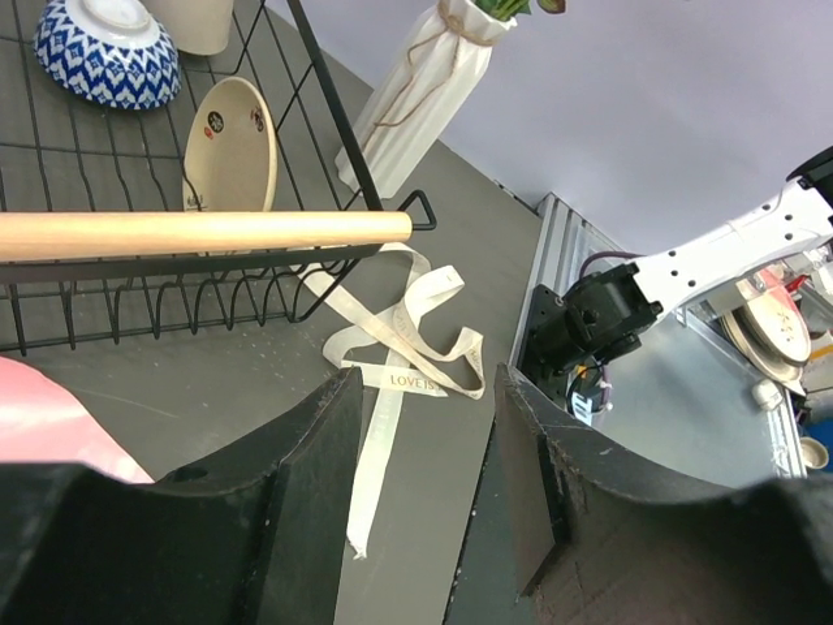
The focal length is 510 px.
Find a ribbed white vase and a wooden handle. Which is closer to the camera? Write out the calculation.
Ribbed white vase: pixel (440, 64), depth ≈ 45.5 cm
Wooden handle: pixel (30, 235), depth ≈ 19.3 cm
Comparison: 19.3 < 45.5
Closer to the camera: wooden handle
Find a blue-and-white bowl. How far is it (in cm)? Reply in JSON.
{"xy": [102, 48], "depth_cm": 41.7}
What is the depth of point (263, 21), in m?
0.64
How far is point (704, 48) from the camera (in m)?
0.62
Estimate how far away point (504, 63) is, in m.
0.69
